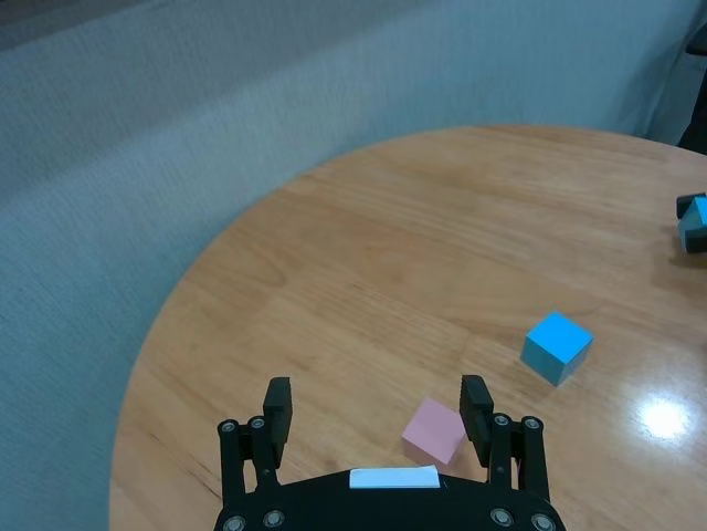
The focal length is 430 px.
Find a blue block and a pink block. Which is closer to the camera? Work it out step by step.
Blue block: at (556, 347), depth ≈ 27.6 cm
Pink block: at (433, 436), depth ≈ 25.0 cm
Comparison: 25.0 < 27.6
Answer: pink block
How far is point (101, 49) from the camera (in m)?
0.327
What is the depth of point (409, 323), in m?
0.343
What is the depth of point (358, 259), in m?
0.401
